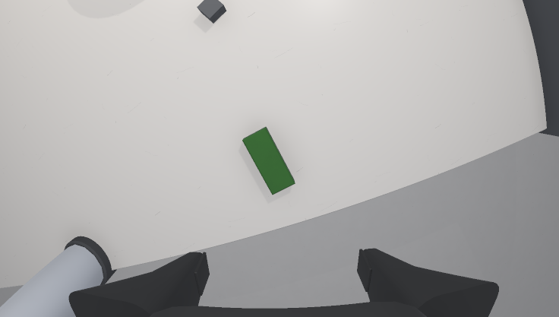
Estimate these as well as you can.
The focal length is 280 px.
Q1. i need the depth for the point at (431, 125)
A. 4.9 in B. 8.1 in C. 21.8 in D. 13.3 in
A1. D. 13.3 in

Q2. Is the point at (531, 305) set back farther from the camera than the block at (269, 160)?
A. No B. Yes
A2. B. Yes

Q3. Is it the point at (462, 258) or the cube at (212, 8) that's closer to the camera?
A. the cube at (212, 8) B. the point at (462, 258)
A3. A. the cube at (212, 8)

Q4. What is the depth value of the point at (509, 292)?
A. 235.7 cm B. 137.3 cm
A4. B. 137.3 cm

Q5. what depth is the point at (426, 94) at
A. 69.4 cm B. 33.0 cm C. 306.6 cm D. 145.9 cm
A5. B. 33.0 cm

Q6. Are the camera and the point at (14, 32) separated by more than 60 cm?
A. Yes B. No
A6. B. No

